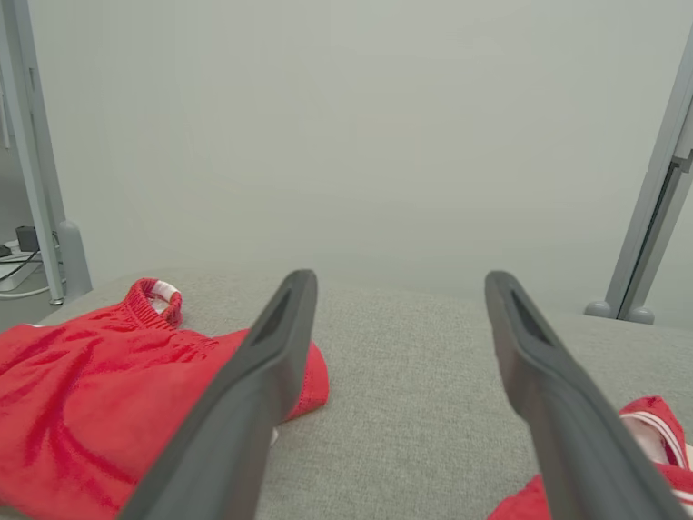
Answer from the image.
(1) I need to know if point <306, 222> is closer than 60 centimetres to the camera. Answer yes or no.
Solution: no
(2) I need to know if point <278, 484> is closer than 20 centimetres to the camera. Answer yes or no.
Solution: no
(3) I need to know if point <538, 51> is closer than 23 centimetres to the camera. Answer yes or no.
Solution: no
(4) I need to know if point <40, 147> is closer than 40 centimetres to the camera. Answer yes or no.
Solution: no
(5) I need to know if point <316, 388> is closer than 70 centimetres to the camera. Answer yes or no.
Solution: yes
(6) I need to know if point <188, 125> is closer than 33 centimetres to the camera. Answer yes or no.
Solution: no
